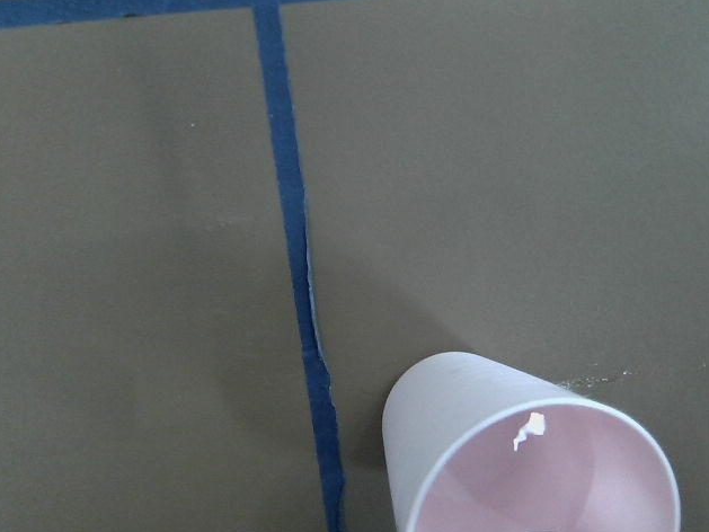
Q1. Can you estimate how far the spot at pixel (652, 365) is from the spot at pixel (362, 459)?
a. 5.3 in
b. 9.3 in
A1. a

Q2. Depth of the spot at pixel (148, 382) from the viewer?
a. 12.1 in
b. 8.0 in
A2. b

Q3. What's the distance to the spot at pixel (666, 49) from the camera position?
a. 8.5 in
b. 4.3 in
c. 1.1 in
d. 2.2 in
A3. a

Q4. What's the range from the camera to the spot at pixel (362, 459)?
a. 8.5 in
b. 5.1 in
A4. a

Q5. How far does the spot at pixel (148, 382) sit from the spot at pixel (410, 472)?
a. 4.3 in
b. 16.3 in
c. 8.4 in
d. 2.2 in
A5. a

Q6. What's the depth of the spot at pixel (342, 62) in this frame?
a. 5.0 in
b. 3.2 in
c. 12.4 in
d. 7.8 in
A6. d

